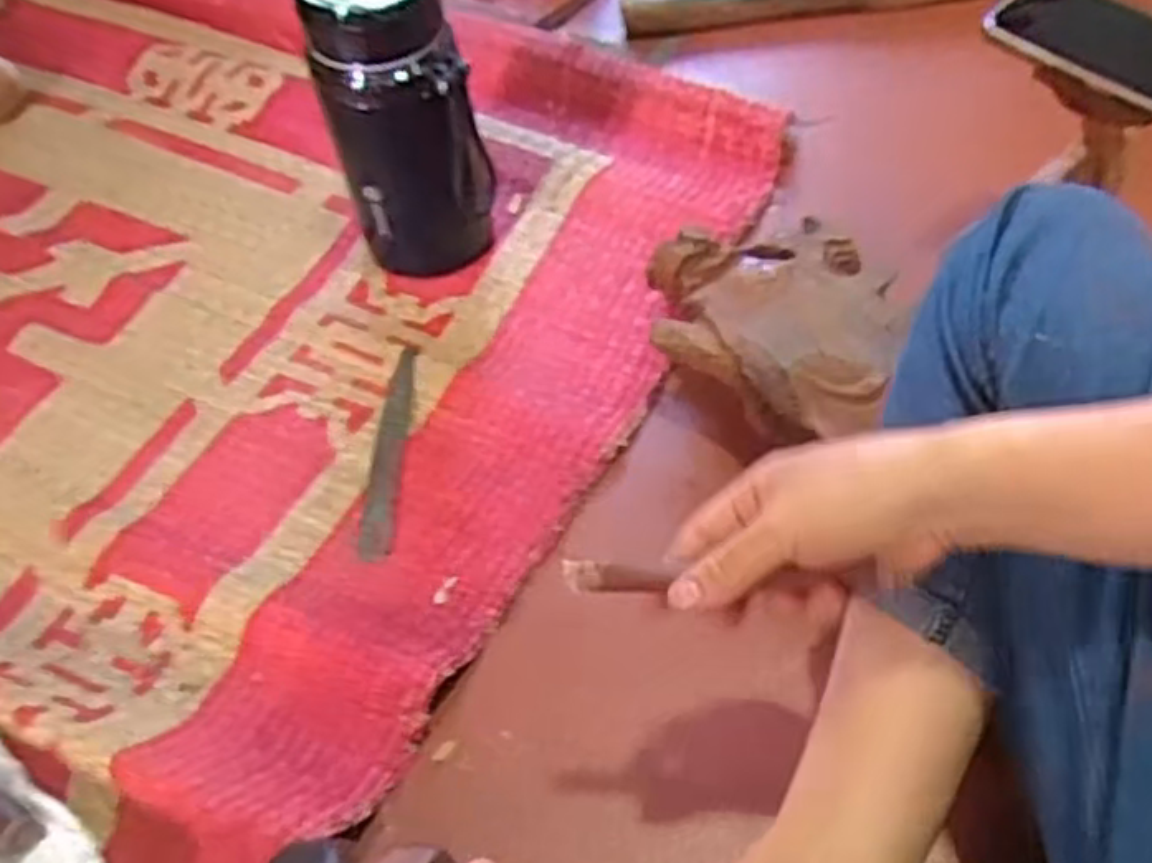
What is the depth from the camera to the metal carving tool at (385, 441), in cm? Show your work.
Edge pixels: (405, 346), (371, 562)
True size parallel to the image plane ≈ 14.6 cm
Size in the image = √((405 − 371)² + (562 − 346)²) = 219 px
Focal length ≈ 1080 px
Distance from the camera = focal length × true size ÷ size in the image = 1080 × 14.6 ÷ 219 = 72.0 cm
